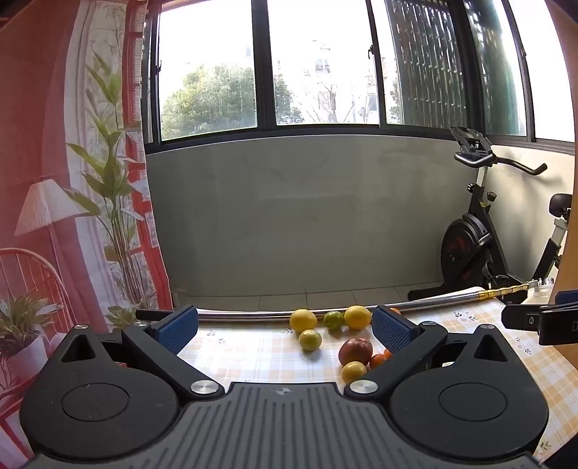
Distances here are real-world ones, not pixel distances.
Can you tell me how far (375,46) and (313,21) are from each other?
0.440 metres

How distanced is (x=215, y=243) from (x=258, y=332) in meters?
1.134

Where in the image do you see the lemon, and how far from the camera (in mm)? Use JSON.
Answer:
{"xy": [302, 320], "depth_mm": 594}

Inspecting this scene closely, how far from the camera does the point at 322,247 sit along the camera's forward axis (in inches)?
65.25

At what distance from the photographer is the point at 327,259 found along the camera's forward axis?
168.0cm

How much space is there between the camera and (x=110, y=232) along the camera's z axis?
2.579ft

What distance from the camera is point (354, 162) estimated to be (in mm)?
1489

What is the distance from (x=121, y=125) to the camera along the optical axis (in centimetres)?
78.5

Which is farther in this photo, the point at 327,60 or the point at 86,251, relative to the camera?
the point at 327,60

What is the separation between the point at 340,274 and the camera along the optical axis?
1.711 meters

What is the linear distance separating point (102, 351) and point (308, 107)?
1.738 m

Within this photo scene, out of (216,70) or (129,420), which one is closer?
(129,420)

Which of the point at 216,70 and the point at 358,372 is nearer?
the point at 358,372

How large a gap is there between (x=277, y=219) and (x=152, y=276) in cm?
83.2

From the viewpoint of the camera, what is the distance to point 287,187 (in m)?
1.550

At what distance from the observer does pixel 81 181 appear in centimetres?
64.4

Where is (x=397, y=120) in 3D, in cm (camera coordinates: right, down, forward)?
(75.6, -82.4, 155.2)

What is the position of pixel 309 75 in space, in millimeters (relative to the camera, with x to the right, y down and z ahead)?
(157, -1069, 1472)
